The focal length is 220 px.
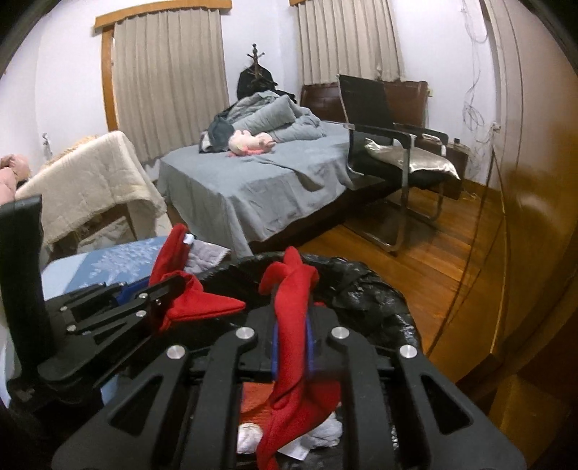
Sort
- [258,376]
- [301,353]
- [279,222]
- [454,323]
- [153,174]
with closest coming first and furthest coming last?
1. [258,376]
2. [301,353]
3. [454,323]
4. [279,222]
5. [153,174]

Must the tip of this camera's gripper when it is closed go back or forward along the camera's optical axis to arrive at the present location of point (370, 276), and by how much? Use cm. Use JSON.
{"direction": "forward", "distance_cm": 12.3}

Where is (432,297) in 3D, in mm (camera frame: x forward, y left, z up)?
(813, -634, -266)

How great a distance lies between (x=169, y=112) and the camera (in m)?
2.038

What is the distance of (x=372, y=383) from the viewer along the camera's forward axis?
0.174 feet

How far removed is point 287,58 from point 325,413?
3656 mm

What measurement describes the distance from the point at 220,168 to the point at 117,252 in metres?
0.719

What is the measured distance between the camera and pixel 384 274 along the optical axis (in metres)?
0.973

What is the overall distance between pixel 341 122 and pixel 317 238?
1890 mm

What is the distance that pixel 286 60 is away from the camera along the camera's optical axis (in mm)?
2522

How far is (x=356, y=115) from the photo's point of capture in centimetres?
103.8

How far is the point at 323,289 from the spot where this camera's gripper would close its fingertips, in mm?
177

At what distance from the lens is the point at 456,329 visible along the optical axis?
2.029 ft

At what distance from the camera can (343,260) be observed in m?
0.291

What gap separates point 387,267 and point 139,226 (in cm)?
112.1

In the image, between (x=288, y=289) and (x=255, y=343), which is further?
(x=288, y=289)

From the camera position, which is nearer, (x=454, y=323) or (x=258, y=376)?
(x=258, y=376)

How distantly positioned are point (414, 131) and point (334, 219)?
0.813 meters

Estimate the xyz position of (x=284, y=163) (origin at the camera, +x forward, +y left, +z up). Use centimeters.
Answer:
(100.2, 2.8, 34.5)

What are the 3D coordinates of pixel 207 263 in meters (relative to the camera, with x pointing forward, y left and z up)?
(0.482, 0.189, -0.059)

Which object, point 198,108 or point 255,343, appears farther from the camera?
point 198,108

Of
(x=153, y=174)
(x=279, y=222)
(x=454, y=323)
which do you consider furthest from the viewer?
(x=153, y=174)

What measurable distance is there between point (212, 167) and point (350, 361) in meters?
1.177

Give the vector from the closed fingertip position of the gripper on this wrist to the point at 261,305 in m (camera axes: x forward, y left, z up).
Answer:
(0.216, 0.049, -0.073)

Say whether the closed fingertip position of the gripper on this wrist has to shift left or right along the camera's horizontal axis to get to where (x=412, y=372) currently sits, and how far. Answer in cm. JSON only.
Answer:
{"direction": "right", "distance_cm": 4.0}

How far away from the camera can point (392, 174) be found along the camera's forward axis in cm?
94.3

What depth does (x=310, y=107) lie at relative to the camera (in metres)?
2.678
